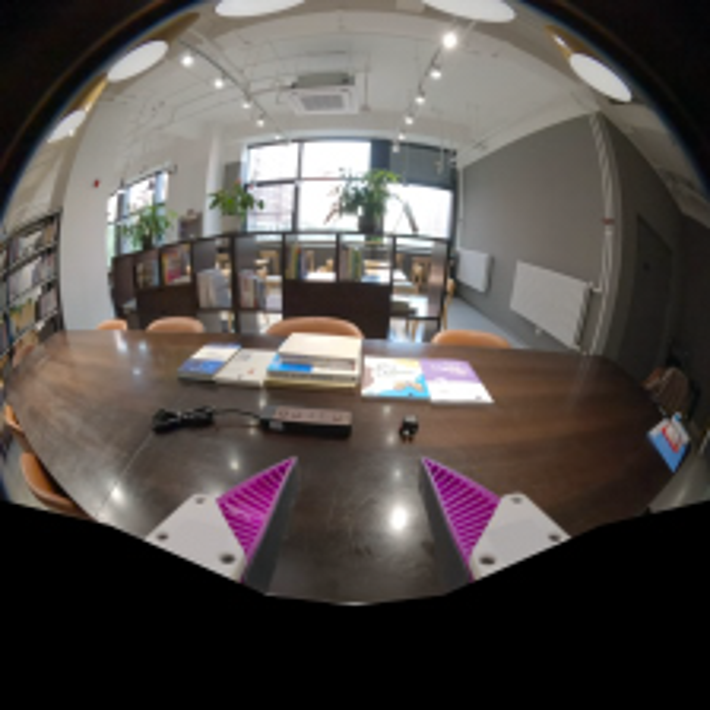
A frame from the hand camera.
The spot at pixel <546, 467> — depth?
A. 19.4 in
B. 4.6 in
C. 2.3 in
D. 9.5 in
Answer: A
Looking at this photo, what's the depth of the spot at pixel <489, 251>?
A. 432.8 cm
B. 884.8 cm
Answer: A
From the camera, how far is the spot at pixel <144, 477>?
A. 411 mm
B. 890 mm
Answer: A
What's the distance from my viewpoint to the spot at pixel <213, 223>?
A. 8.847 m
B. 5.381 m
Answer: B
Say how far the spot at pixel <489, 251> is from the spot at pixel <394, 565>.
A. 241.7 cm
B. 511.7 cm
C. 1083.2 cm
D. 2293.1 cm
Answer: B
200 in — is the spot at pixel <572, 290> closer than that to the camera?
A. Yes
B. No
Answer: A
